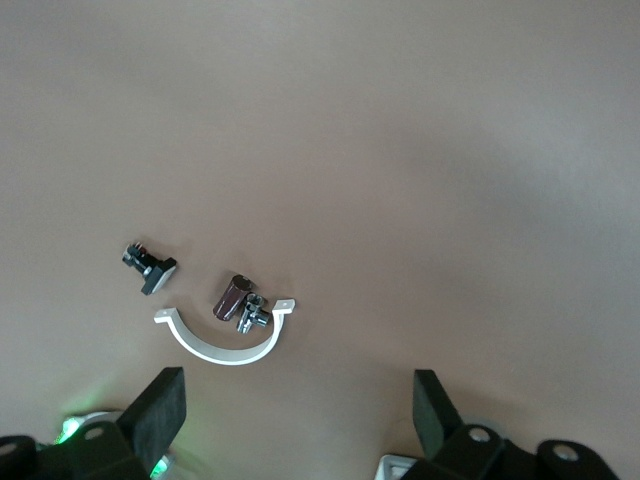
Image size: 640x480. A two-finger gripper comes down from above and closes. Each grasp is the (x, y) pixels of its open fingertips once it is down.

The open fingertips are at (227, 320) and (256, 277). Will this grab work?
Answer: Yes

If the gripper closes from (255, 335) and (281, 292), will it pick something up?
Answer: No

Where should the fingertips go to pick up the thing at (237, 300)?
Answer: [[227, 274], [256, 327]]

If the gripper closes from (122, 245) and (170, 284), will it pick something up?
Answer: Yes

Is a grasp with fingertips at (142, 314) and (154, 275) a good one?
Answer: No

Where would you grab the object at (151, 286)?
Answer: [[150, 245], [158, 295]]

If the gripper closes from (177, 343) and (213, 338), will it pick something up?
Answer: Yes

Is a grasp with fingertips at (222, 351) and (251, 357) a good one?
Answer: No

